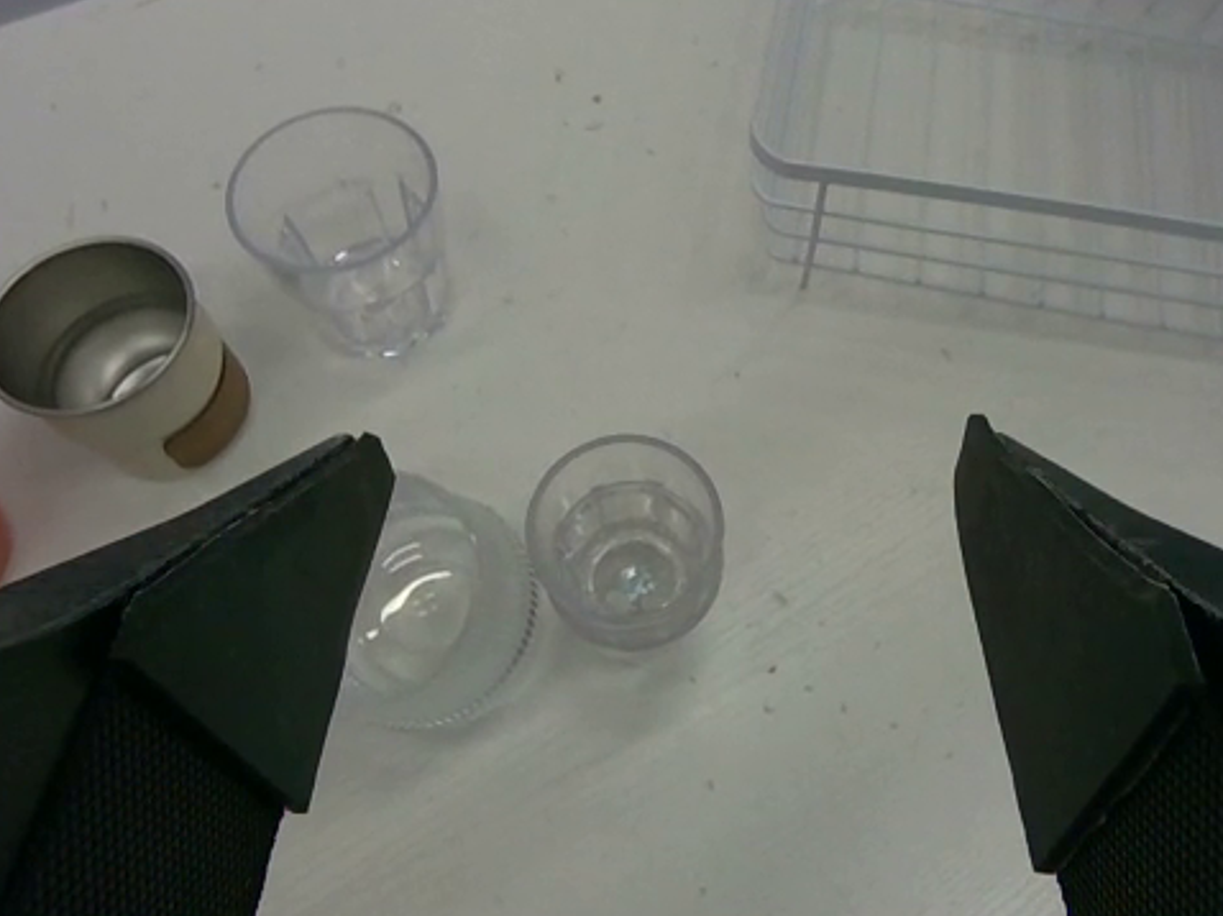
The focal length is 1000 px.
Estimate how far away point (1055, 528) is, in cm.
11.1
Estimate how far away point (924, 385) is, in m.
0.471
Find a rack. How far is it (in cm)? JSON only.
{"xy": [1111, 65], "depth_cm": 57.5}
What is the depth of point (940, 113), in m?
0.551
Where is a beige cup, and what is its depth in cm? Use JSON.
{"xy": [98, 341], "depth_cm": 42.3}
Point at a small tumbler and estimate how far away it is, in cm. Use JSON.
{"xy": [331, 195], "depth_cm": 44.9}
